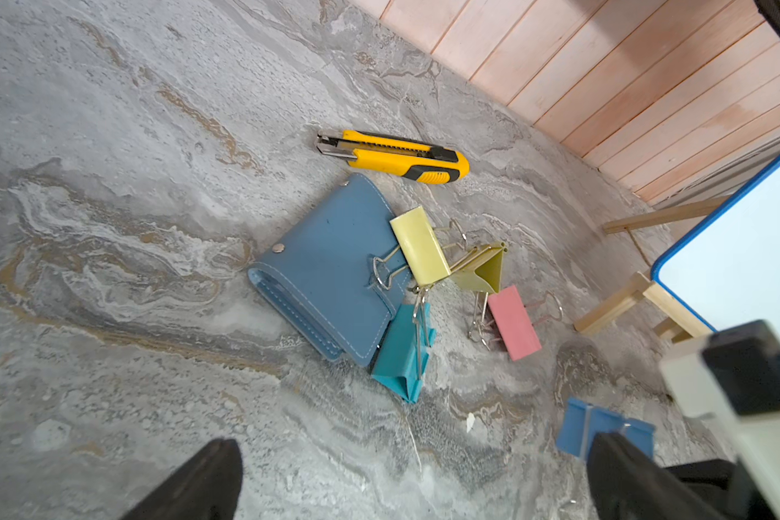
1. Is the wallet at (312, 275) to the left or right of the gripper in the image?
left
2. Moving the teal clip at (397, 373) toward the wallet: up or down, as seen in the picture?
up
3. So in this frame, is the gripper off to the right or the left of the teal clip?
right
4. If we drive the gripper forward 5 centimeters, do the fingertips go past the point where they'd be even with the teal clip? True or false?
false
